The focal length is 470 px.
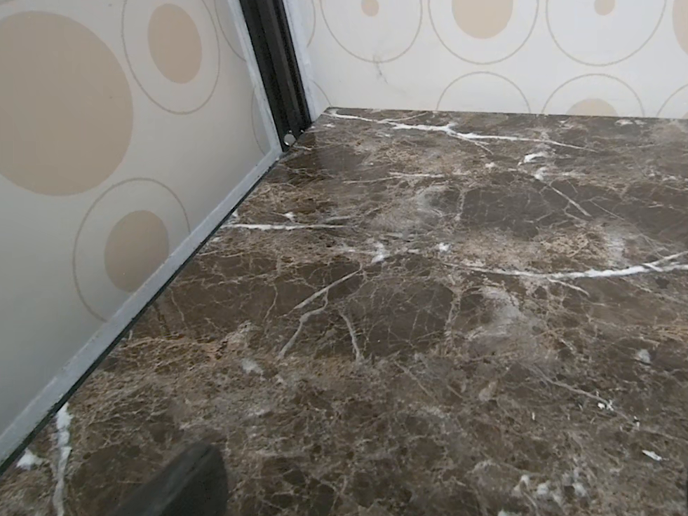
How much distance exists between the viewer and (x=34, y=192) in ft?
1.110

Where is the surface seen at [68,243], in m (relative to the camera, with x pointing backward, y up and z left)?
(-0.362, 0.012, 0.172)

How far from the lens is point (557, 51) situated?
0.403 meters

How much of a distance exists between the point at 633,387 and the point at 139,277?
357 millimetres

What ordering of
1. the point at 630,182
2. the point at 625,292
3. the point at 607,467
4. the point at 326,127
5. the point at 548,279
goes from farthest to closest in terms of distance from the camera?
1. the point at 326,127
2. the point at 630,182
3. the point at 548,279
4. the point at 625,292
5. the point at 607,467

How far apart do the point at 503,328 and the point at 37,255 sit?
287mm

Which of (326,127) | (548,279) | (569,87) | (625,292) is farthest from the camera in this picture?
(326,127)

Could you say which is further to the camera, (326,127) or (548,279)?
(326,127)

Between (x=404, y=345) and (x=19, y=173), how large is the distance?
24.7 cm

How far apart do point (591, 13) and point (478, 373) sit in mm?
329

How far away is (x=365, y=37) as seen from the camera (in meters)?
0.473

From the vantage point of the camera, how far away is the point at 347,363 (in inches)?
10.50

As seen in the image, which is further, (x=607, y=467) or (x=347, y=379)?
(x=347, y=379)

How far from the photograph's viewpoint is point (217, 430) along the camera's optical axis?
0.258m

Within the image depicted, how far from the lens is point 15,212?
331 millimetres

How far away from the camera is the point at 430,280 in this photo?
0.296m

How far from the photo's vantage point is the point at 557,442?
206 millimetres

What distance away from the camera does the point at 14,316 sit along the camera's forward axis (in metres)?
0.339

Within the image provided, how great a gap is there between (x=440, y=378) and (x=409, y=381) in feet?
0.053

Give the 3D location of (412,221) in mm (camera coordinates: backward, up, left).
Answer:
(-343, 25, -51)

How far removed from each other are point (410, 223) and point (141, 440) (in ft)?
0.623

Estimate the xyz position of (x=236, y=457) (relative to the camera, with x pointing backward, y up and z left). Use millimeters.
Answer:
(-244, -83, 44)

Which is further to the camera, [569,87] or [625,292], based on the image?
[569,87]
